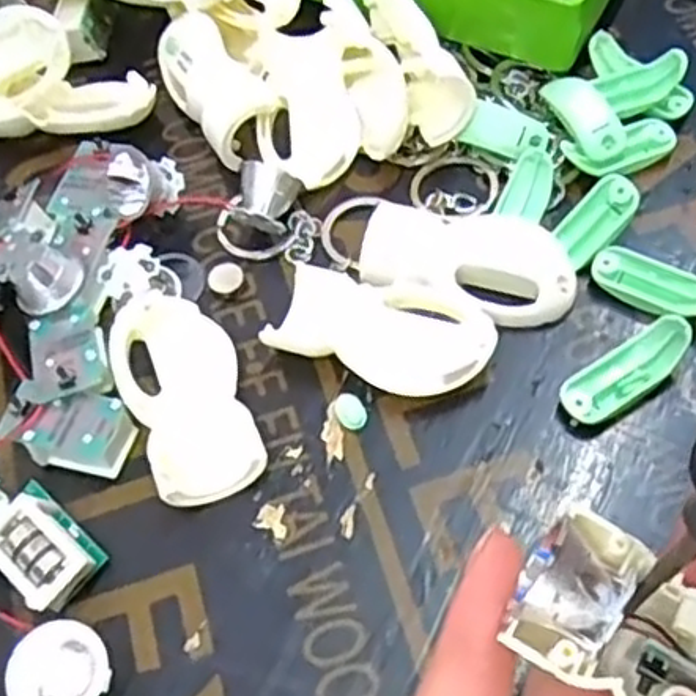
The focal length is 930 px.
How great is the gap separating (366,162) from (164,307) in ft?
0.289

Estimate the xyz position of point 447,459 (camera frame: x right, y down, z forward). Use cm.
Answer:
(2.9, 3.2, 26.8)

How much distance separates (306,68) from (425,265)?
92 millimetres

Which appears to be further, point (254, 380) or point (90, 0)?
point (90, 0)

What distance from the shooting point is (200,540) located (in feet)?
0.865

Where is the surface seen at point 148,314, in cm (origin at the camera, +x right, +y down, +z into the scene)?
(-6.1, -1.0, 28.7)

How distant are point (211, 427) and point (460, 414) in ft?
0.237

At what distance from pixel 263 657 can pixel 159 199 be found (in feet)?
0.493

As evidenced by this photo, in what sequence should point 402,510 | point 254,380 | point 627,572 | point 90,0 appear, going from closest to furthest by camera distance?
1. point 627,572
2. point 402,510
3. point 254,380
4. point 90,0

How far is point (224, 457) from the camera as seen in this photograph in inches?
10.30

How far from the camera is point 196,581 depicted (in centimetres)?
25.8

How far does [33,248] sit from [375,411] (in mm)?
113

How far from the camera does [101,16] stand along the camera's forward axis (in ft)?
1.192

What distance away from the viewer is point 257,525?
265 millimetres

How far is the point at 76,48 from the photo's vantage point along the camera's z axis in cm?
36.1

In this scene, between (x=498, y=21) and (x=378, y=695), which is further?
(x=498, y=21)

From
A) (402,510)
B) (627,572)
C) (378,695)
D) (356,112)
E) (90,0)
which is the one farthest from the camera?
(90,0)

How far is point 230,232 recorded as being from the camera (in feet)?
1.039

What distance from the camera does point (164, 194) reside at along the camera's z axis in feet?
1.018

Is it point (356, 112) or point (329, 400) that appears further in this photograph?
point (356, 112)

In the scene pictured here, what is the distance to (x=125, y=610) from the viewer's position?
25.6cm

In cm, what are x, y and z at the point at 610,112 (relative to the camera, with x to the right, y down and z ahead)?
(8.8, -7.9, 30.7)

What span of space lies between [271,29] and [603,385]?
174 mm
